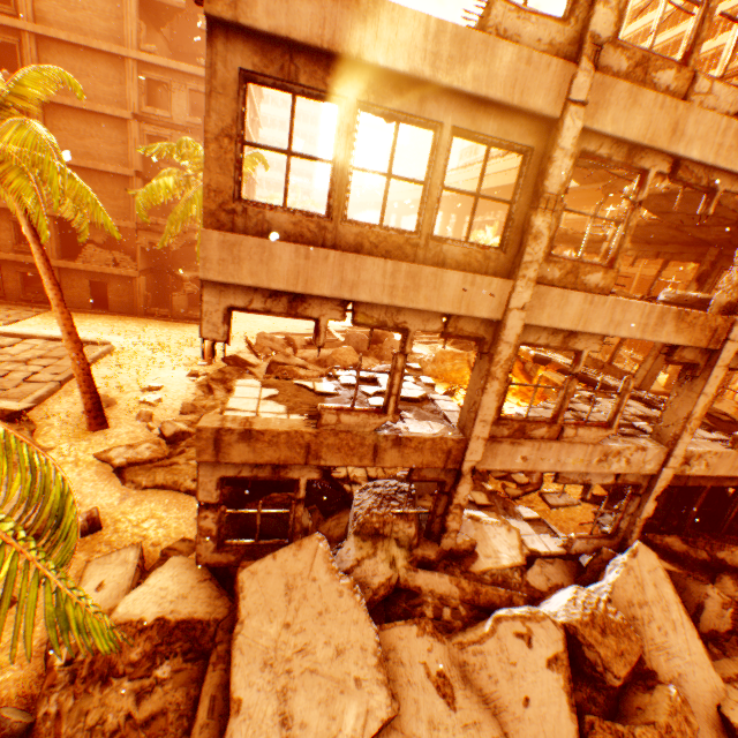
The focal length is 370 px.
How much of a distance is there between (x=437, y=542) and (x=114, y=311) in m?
27.5

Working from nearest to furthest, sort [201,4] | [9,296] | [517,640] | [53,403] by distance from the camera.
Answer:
[201,4]
[517,640]
[53,403]
[9,296]

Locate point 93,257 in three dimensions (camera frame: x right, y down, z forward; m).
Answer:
(-18.26, -7.39, 24.50)

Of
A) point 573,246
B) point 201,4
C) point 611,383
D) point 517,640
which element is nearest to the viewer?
point 201,4

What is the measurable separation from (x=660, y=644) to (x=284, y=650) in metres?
7.03

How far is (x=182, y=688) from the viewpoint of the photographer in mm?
5586

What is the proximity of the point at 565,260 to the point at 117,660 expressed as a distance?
9710mm

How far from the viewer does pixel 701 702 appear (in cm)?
653

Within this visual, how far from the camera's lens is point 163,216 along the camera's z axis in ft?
94.2

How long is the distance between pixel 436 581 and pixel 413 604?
658mm

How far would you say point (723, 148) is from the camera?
6.04m

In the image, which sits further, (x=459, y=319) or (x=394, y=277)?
(x=459, y=319)

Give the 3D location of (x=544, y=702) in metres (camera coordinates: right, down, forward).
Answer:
(2.86, 5.43, 6.00)

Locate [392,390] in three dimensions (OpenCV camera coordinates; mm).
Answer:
(417, 377, 6516)

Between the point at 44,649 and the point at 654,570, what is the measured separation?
1167cm

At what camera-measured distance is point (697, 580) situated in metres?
7.82

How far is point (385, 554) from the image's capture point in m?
7.34

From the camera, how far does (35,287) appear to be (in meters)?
28.5

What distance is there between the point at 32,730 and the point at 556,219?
1113 cm

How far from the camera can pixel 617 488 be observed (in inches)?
469

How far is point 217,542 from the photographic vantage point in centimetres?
690

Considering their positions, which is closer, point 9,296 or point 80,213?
point 80,213

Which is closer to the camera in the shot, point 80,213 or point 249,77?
point 249,77
